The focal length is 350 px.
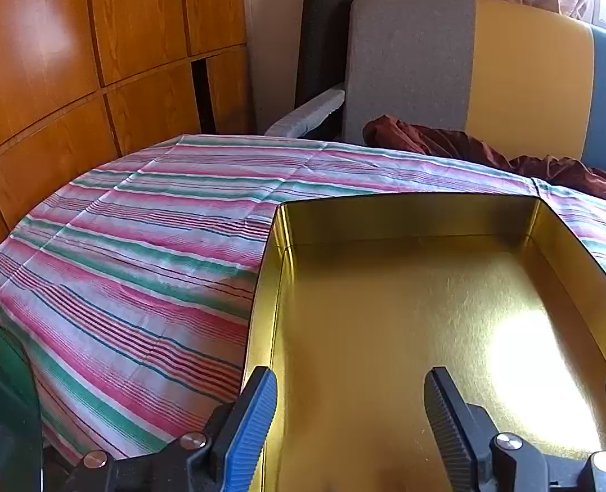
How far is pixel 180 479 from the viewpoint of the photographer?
6.0cm

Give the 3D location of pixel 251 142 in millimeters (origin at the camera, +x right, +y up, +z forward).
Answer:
(-99, 194, 626)

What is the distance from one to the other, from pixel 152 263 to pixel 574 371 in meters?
0.421

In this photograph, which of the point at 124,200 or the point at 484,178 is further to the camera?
the point at 124,200

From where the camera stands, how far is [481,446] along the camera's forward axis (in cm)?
6.4

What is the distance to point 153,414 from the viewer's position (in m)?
0.213

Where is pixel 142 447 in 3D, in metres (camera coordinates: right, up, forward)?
(-0.117, -0.134, 0.192)

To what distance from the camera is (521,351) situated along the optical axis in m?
0.217

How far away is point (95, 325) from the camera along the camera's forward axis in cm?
29.5

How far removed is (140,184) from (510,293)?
572 mm

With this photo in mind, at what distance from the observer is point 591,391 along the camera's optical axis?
0.569 ft

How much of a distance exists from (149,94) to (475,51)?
949 mm

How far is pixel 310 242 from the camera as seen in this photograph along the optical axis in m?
0.347

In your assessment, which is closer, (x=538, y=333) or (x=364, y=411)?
(x=364, y=411)

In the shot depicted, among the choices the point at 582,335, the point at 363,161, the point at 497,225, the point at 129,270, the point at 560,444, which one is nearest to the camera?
the point at 560,444

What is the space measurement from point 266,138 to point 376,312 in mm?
463

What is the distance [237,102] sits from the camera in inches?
50.86

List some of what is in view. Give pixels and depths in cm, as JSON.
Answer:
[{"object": "empty gold tin box", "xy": [403, 315], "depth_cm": 26.4}]
